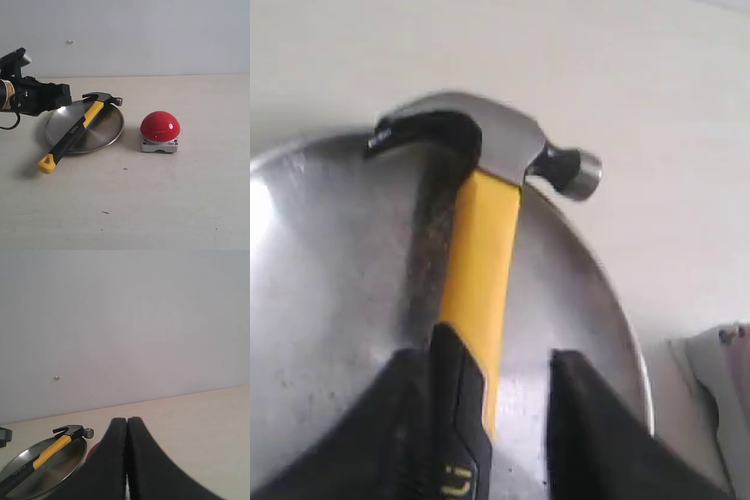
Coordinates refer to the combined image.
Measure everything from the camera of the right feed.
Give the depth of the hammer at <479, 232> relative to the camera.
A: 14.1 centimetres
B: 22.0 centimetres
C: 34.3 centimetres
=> B: 22.0 centimetres
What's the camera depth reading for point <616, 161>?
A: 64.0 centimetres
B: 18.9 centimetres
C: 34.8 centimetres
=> C: 34.8 centimetres
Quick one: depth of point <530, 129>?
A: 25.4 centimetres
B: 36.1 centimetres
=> A: 25.4 centimetres
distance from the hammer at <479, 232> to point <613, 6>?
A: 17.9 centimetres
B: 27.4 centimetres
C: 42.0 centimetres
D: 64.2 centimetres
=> B: 27.4 centimetres
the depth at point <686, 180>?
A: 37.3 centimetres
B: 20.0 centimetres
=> A: 37.3 centimetres
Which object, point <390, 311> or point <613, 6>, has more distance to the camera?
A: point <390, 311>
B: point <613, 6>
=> B: point <613, 6>
